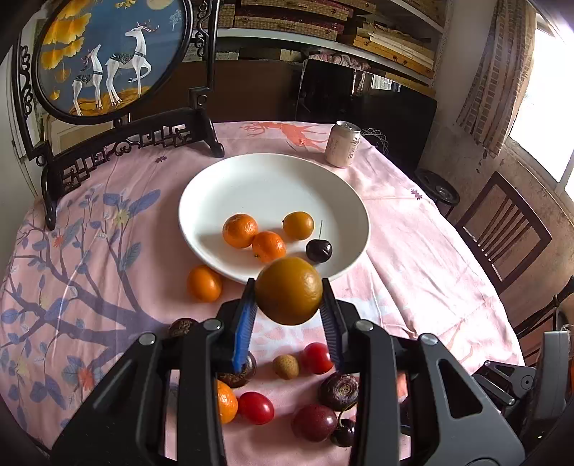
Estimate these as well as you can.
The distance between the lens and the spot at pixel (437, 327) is 21.9 cm.
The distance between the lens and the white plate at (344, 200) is 33.4 cm.
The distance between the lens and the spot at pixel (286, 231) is 27.2 cm.
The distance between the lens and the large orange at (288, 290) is 9.6 cm.
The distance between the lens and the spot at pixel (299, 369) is 16.7 cm.
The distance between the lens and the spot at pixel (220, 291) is 20.8 cm.
